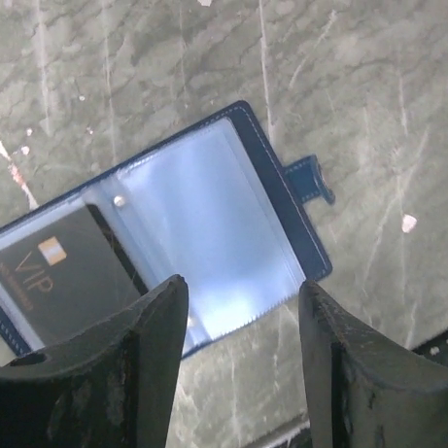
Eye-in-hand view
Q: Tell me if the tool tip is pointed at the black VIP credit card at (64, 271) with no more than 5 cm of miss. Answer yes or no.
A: no
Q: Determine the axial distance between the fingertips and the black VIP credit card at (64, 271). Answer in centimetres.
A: The black VIP credit card at (64, 271): 2.8 cm.
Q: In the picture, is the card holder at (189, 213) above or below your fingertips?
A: In the picture, the card holder at (189, 213) is above the fingertips.
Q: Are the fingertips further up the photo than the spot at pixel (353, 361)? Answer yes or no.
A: Yes.
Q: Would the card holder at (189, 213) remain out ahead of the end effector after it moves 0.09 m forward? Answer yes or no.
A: no
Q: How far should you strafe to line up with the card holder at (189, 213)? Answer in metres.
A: Something like 0.028 m to the left.
